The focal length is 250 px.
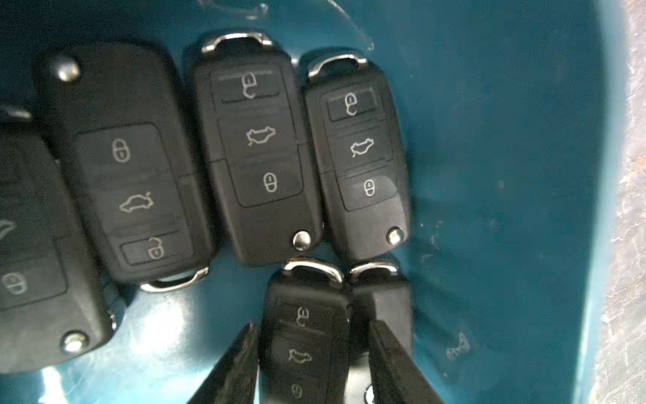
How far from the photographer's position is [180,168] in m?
0.07

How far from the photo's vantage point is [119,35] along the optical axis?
0.239 feet

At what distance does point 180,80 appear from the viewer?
0.240 feet

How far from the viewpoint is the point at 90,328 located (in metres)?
0.07

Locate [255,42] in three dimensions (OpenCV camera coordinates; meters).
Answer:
(-0.021, -0.046, 0.076)

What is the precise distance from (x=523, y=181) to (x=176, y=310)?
0.12m

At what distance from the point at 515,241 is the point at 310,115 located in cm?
6.6

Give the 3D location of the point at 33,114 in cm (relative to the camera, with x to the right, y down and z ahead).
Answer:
(-7.5, -2.1, 6.2)

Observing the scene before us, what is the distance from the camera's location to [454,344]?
89 mm

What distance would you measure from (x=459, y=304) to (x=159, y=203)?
9.9 centimetres

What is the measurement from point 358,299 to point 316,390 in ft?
0.10

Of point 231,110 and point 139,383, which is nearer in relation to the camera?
point 231,110

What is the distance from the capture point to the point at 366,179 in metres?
0.09

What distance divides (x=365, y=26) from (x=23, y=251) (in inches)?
4.58

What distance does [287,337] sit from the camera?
84 millimetres

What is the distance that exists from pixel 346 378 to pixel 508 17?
0.10 meters

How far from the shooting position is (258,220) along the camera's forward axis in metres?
0.08

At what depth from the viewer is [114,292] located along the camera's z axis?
0.08 m

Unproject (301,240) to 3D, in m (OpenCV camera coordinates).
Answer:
(-0.007, 0.012, 0.084)

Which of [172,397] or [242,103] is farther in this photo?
[172,397]

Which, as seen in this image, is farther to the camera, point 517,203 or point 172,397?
point 172,397
